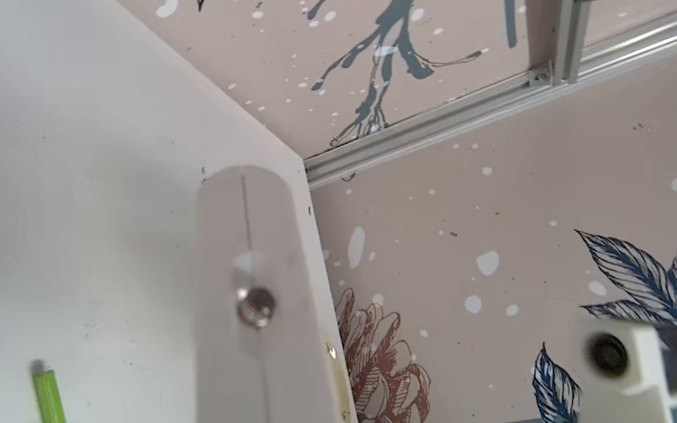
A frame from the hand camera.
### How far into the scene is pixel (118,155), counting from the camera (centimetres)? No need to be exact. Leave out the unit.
38

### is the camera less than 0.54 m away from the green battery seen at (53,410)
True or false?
true

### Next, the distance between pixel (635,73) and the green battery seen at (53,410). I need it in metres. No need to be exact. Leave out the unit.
0.83

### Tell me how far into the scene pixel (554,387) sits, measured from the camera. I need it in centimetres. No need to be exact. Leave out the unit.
73

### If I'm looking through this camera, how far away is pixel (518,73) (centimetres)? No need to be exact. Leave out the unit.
81

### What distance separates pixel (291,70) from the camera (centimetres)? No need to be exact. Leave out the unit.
65

